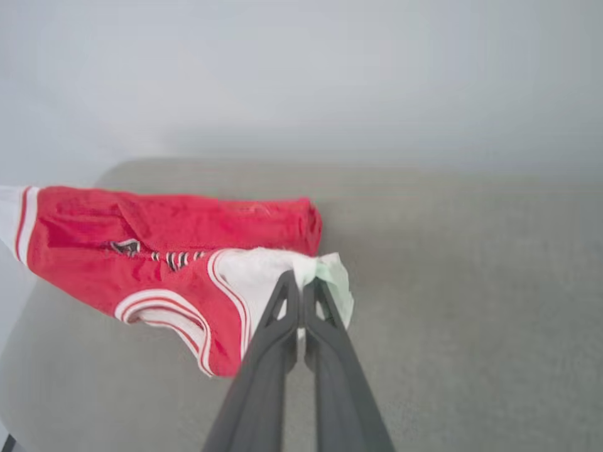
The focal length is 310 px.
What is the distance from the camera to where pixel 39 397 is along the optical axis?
1.365 ft

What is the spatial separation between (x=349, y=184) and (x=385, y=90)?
156mm

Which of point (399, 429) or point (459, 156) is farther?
point (459, 156)

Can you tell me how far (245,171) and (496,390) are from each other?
40.8 cm

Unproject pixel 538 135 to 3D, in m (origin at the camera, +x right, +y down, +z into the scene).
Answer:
(0.336, -0.128, 0.434)

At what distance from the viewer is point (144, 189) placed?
0.550 m

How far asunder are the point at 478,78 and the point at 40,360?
72.8 cm

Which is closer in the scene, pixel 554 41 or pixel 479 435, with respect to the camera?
pixel 479 435

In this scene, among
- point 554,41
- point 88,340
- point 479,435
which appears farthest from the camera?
point 88,340

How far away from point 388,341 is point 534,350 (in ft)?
0.390

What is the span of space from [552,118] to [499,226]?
21.5 centimetres

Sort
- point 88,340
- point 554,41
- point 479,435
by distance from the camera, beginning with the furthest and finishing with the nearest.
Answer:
point 88,340 > point 554,41 > point 479,435

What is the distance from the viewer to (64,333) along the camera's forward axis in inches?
17.44

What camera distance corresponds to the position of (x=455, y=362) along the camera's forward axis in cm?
26.7

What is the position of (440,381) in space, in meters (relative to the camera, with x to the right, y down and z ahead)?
(0.119, 0.133, 0.264)

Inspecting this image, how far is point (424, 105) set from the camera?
1.461 ft

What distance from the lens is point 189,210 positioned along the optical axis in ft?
1.088

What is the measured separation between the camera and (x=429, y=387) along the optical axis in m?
0.264

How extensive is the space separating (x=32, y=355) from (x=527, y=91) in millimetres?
793

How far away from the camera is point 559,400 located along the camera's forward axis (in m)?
0.236

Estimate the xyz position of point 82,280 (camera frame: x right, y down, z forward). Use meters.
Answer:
(-0.216, 0.054, 0.297)

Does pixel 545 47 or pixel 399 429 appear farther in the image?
pixel 545 47

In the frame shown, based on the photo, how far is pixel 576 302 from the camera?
263 millimetres
